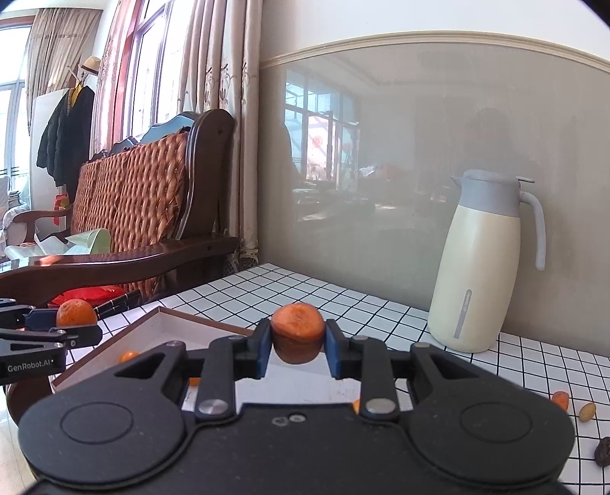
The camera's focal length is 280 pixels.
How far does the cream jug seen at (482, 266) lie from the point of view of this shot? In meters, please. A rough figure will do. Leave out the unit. 0.34
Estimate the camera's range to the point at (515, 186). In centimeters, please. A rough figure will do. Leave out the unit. 30
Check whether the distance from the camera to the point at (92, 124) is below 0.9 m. no
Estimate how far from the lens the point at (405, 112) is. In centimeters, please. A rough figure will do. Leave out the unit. 48
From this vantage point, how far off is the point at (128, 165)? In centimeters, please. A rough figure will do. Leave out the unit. 91
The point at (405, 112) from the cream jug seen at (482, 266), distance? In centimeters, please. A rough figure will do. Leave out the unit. 34
